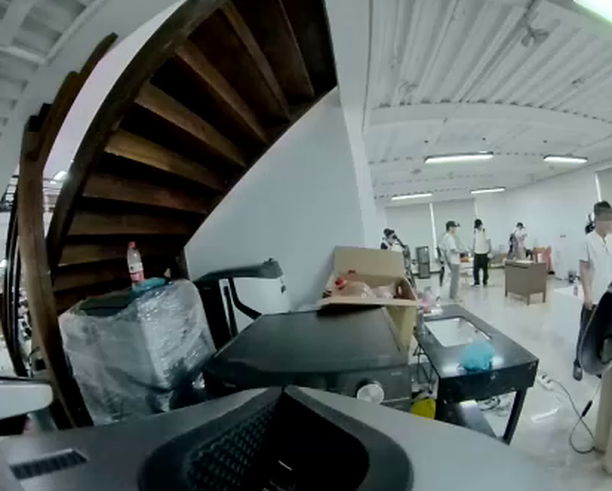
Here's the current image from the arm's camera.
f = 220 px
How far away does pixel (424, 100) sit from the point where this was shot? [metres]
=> 2.12
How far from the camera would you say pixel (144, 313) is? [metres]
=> 0.70
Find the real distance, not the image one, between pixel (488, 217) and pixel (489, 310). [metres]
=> 3.01
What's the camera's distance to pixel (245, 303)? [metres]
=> 1.42
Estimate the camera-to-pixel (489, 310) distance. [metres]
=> 2.90
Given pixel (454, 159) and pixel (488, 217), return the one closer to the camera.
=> pixel (454, 159)
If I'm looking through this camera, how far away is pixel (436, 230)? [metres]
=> 5.05
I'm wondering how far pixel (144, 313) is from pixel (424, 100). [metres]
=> 2.99
